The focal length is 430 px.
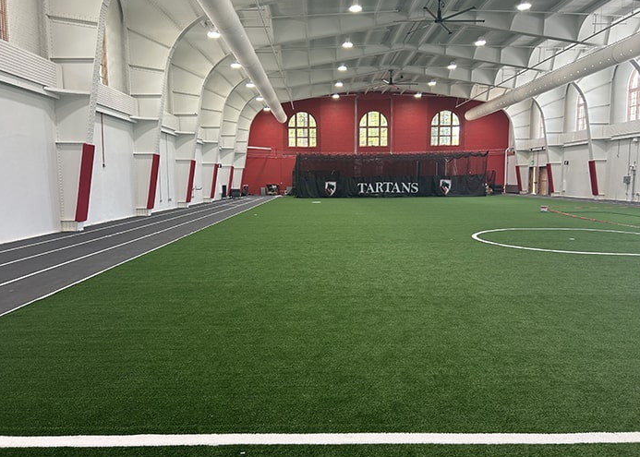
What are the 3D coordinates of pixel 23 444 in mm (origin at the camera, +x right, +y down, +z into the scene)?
(-1725, 1258, 2501)

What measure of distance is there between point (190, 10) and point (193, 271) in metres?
14.3

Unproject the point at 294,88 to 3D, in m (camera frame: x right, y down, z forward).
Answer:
(-2.25, -12.21, 37.33)

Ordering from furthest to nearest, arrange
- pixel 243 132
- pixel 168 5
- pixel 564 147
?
pixel 243 132 > pixel 564 147 > pixel 168 5

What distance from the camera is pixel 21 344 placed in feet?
13.4

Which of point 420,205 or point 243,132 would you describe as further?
point 243,132

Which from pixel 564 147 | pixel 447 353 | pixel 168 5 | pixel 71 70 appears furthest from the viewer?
pixel 564 147

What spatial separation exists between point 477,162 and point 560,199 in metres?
7.57

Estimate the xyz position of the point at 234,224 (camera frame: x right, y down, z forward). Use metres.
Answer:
(-3.02, -0.13, 15.08)

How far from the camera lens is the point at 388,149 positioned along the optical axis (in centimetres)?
4236

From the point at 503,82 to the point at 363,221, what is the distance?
76.6 ft

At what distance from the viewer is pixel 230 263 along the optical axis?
7.96 m

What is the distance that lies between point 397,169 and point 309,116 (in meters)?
12.0

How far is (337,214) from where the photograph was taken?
18.8 m

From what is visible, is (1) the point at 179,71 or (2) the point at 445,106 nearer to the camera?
(1) the point at 179,71

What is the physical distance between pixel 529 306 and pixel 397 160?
30652mm

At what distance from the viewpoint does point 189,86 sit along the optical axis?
77.4 feet

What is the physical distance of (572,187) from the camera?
3301 cm

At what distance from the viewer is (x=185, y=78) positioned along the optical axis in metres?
23.5

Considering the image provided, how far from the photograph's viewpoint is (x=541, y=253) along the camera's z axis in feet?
27.8

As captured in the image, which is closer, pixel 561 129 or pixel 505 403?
pixel 505 403

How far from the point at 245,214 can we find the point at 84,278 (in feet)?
42.0

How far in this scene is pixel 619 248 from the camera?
29.5ft
